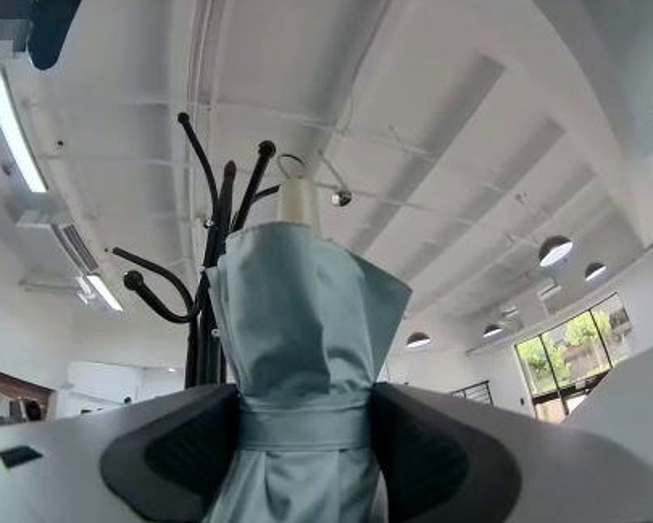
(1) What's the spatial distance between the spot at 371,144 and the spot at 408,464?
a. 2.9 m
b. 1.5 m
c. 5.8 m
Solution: a.
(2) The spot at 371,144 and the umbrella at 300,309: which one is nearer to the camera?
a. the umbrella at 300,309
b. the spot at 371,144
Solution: a.
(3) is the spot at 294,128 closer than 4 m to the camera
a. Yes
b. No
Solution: a.
